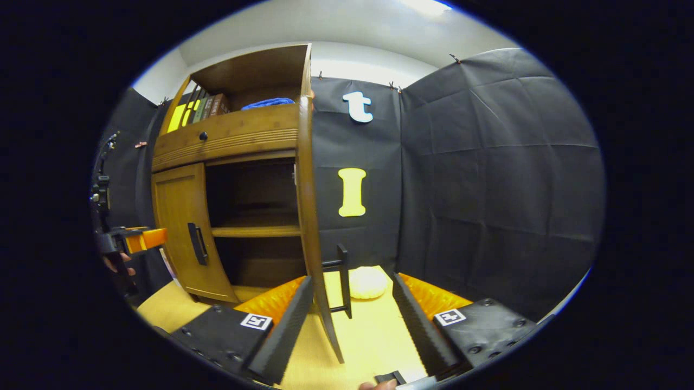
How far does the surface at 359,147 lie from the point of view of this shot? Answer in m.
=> 1.078 m
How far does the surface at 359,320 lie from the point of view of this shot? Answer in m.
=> 0.460 m
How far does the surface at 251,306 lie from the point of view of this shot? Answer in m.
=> 0.078 m
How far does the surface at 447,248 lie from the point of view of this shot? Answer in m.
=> 0.815 m
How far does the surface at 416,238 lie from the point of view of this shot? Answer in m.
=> 1.064 m
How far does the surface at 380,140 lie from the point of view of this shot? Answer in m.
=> 1.120 m
